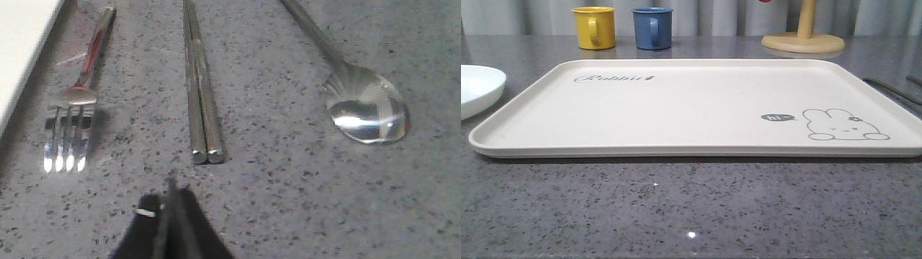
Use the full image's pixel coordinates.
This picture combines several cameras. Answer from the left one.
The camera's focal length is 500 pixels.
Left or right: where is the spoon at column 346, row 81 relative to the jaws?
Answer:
To center on the spoon at column 346, row 81, the arm must translate right.
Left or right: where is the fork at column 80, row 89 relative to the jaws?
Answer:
To center on the fork at column 80, row 89, the arm must translate left.
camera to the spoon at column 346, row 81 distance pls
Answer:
The camera sees the spoon at column 346, row 81 at a depth of 0.266 meters.
